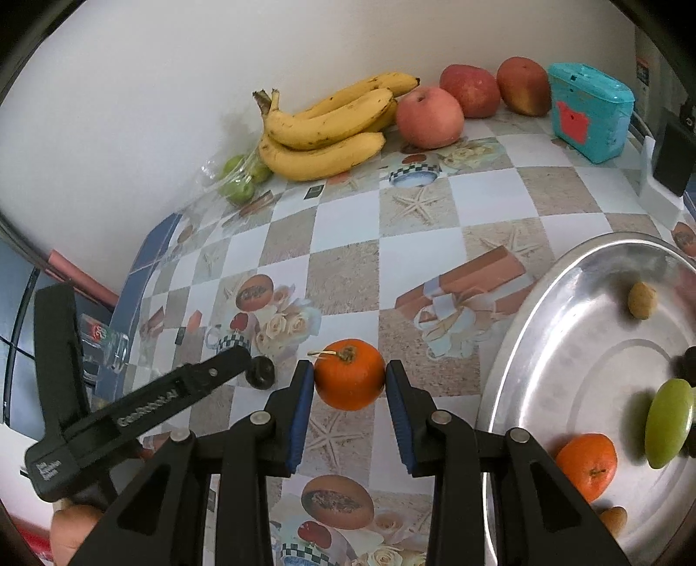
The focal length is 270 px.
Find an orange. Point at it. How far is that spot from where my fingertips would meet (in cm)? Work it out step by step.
Where the fingertips would meet: pixel (349, 373), depth ≈ 12.9 cm
Orange: pixel (349, 375), depth ≈ 11.4 cm
Ahead = object depth - fingertip depth = 11.4 - 12.9 = -1.5 cm
Right of the fingertips ≈ 0.0 cm
Down from the fingertips ≈ -0.3 cm
Total distance = √(ahead² + right² + down²) = √((-1.5)² + 0.0² + (-0.3)²) = 1.5 cm
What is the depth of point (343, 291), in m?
0.207
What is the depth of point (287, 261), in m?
0.250
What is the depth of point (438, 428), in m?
0.072
